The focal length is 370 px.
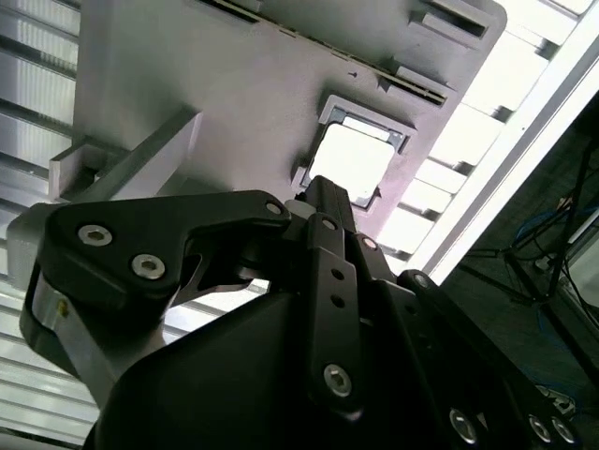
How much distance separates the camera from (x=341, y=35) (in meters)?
0.202

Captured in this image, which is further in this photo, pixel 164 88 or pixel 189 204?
pixel 164 88

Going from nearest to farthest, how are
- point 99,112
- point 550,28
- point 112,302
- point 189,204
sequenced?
point 112,302 → point 189,204 → point 550,28 → point 99,112

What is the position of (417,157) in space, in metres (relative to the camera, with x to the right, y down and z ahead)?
(0.077, -0.041, 0.238)

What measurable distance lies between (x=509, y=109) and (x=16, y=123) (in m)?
0.317

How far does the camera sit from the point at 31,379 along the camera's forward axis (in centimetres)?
38.5

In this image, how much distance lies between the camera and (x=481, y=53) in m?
0.204

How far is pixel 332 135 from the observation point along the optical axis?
0.217 metres

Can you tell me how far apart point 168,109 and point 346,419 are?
216 mm

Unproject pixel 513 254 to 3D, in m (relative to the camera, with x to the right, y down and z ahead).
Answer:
(0.661, 0.100, 1.130)

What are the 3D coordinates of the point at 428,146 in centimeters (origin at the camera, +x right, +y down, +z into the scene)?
(8.2, -4.8, 23.4)

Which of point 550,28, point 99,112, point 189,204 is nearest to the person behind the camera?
point 189,204

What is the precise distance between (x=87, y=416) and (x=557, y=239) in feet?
4.242

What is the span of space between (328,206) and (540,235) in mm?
1240

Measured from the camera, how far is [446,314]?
4.29 inches

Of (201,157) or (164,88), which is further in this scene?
(201,157)

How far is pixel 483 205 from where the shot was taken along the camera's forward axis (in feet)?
0.857

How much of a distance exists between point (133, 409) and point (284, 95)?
198mm

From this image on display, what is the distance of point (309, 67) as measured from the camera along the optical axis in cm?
21.2

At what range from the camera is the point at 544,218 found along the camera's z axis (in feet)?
3.852

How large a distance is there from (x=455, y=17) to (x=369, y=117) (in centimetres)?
6.3

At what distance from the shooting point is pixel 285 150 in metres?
0.240

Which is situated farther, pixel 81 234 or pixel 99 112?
pixel 99 112
